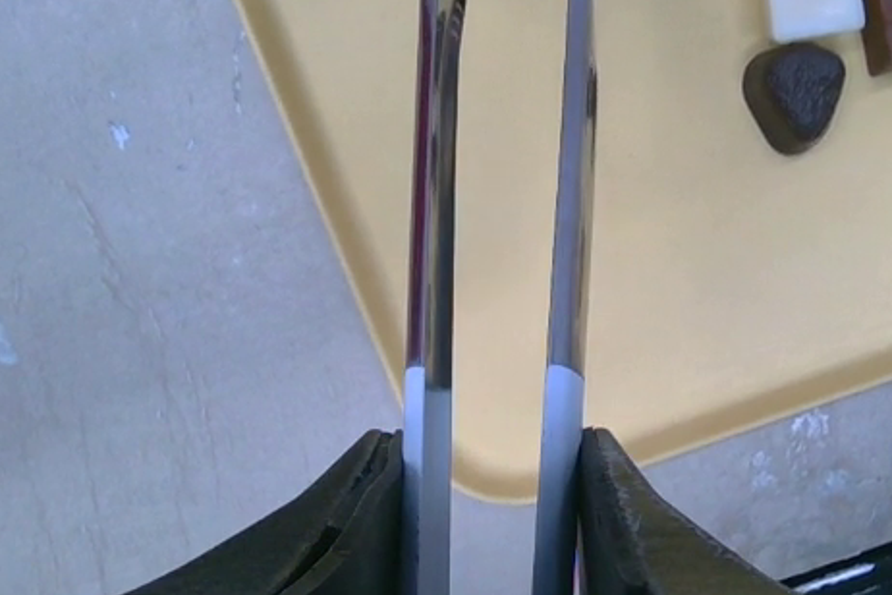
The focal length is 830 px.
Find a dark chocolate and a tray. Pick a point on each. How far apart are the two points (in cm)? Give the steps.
Dark chocolate: pixel (794, 72), depth ≈ 24.4 cm
Tray: pixel (782, 294), depth ≈ 27.4 cm
Difference in the image plane ≈ 6.5 cm
Depth difference = 27.4 - 24.4 = 3.0 cm
Straight-line distance = √(difference in the image plane² + depth difference²) = √(6.5² + 3.0²) = 7.2 cm
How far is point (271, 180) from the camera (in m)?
0.268
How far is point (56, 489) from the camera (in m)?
0.289
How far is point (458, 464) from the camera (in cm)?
28.4
